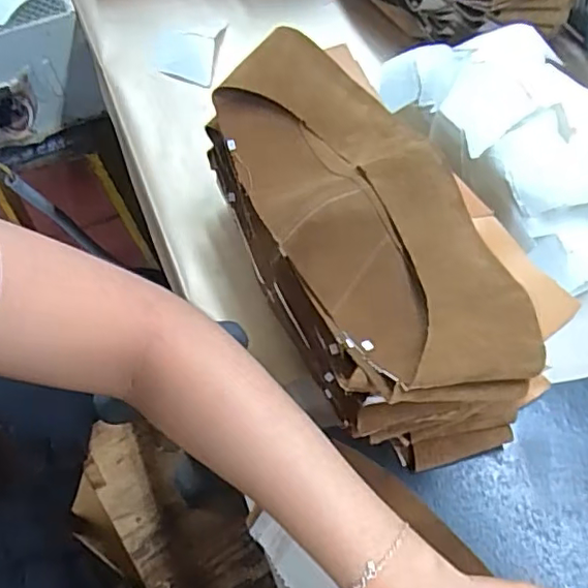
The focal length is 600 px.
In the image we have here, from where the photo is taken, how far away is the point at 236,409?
1.091 ft

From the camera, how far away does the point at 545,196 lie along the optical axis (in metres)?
0.470

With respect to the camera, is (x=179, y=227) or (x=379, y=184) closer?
(x=379, y=184)

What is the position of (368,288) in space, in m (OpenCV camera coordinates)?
(0.051, -0.004, 0.409)

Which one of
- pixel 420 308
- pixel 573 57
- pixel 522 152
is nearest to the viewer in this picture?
pixel 420 308

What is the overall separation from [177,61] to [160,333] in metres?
0.448

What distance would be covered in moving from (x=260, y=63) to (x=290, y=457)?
0.317 m

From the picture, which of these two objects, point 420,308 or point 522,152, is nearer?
point 420,308

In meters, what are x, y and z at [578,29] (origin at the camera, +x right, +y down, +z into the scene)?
(0.322, -0.300, 0.676)

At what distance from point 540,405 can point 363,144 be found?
0.244 meters

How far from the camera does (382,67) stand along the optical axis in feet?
2.153

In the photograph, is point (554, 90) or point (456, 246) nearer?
point (456, 246)

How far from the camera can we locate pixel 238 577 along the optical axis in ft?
2.017

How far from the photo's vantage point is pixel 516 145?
469 mm

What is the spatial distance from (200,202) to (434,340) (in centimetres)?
30.9

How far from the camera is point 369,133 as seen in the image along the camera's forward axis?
18.93 inches

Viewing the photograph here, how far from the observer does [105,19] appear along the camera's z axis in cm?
73.2

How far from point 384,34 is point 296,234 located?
41.0 cm

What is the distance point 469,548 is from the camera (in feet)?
1.335

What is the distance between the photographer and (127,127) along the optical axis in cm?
66.1

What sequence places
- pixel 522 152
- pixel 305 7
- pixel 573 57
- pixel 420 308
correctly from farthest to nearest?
pixel 305 7 → pixel 573 57 → pixel 522 152 → pixel 420 308

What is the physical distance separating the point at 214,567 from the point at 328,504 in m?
0.363

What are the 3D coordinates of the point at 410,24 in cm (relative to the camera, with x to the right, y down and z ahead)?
(13.7, -31.6, 69.8)
